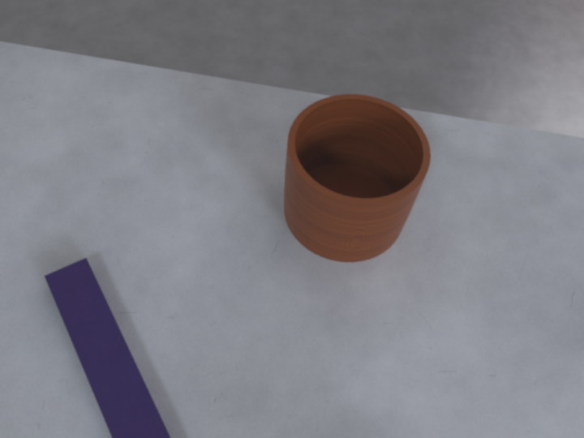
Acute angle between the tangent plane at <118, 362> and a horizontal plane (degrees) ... 0°
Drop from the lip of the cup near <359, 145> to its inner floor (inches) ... 2.0 inches
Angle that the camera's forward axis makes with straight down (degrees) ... 34°
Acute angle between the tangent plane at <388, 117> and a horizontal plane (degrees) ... 90°
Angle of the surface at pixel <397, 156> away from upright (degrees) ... 1°
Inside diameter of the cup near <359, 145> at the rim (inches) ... 2.4 inches
